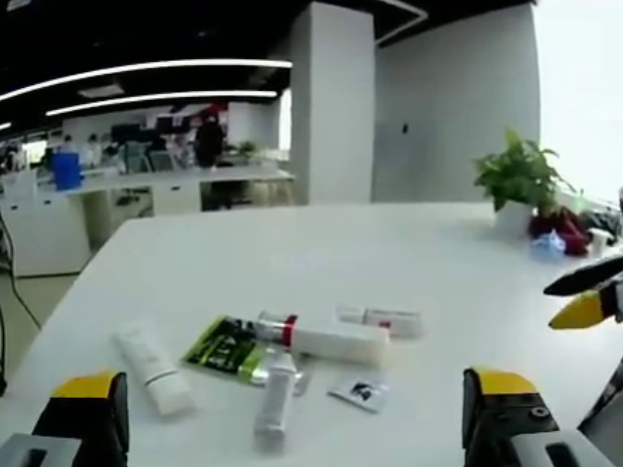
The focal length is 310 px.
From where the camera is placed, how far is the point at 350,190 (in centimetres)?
308.9

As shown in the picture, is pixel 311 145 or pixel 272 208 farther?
pixel 311 145

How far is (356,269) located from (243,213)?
2.038 feet

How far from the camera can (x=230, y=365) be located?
1.087ft

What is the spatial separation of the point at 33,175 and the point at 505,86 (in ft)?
13.859

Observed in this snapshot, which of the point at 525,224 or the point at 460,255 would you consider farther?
the point at 525,224

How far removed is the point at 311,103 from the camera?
105.43 inches

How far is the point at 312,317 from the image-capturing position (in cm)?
45.5

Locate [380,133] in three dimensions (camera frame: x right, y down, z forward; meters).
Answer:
(0.876, -1.239, 3.615)

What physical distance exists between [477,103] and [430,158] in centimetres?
81.5

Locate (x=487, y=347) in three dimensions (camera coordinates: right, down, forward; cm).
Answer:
(25.8, 16.0, 36.7)

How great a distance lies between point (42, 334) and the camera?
0.319 metres

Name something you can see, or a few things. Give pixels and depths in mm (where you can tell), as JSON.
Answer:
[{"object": "red band", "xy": [289, 331]}, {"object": "big white table", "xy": [272, 250], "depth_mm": 737}, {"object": "white plastic tube", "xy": [153, 366], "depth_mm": 278}, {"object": "small white sachet", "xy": [357, 391], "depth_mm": 302}]

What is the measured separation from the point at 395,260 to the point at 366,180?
2535mm

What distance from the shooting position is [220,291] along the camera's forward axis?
0.521 metres

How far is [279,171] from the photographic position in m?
3.075

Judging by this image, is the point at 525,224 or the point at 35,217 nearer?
the point at 525,224

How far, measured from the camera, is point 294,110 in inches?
119.27
